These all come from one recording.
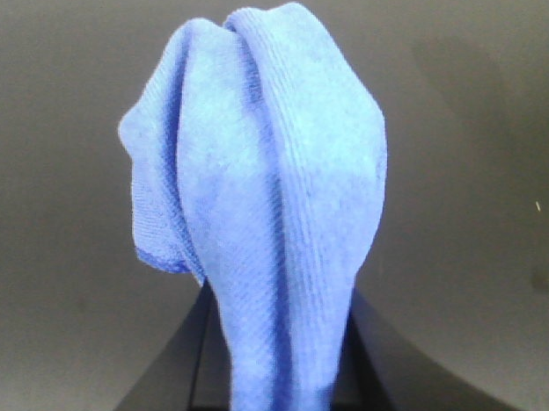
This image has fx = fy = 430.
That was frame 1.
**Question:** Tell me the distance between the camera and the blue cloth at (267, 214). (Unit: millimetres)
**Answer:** ~93 millimetres

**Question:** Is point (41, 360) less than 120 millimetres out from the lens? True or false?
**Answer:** false

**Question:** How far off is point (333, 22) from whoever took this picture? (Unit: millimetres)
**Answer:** ~460 millimetres

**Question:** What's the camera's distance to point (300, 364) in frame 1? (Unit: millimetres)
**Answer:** ~85 millimetres

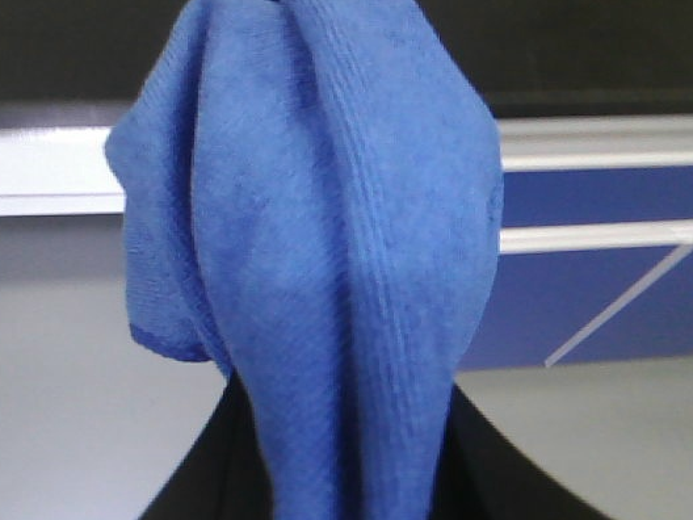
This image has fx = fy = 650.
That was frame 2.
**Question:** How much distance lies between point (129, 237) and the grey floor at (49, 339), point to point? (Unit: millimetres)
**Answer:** ~1113 millimetres

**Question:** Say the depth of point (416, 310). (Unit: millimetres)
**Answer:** ~87 millimetres

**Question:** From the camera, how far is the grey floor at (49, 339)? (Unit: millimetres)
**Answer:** ~1128 millimetres

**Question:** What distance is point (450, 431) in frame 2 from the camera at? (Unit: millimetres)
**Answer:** ~92 millimetres

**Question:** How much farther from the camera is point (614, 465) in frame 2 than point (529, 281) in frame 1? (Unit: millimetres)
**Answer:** 784 millimetres

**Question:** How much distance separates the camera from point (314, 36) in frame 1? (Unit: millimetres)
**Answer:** ~115 millimetres

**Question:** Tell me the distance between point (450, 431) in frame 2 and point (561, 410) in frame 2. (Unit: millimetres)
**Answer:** ~1154 millimetres

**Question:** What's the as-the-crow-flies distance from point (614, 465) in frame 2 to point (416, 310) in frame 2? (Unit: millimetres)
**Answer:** ~1179 millimetres

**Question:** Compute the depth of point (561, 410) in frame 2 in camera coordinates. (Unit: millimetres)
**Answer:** ~1161 millimetres

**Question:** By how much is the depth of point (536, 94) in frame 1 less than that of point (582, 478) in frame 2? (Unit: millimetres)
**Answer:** 673 millimetres

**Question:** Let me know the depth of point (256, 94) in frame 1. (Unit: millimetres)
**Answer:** ~105 millimetres

